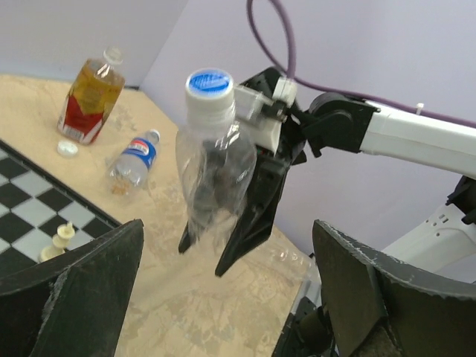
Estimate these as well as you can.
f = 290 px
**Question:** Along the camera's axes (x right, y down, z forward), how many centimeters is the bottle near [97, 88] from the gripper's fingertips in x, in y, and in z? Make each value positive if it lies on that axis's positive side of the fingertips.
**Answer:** -23.8, -18.0, 33.7

